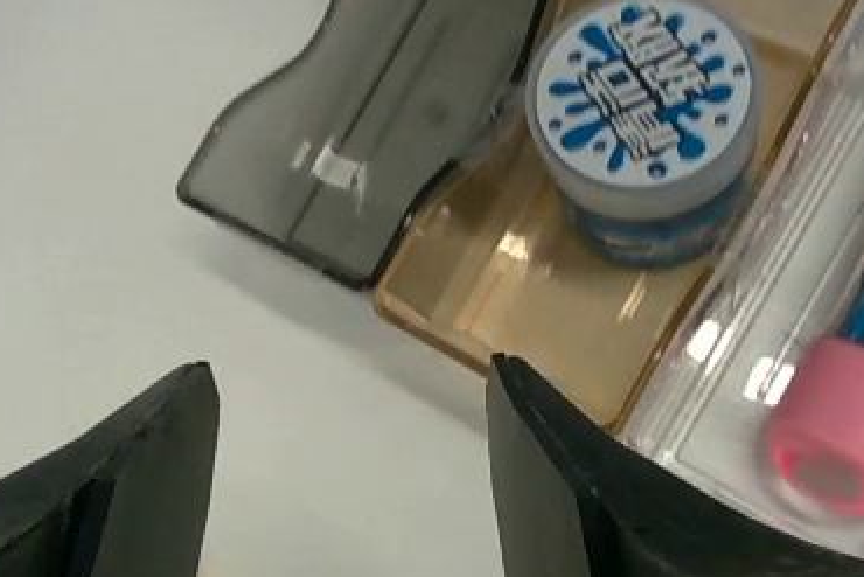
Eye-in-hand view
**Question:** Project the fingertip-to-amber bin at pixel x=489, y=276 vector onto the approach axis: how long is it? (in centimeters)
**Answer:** 12.8 cm.

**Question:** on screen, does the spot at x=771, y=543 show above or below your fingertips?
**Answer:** Below.

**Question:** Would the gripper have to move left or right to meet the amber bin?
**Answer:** Right.

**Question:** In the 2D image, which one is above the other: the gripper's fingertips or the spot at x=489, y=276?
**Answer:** The spot at x=489, y=276.

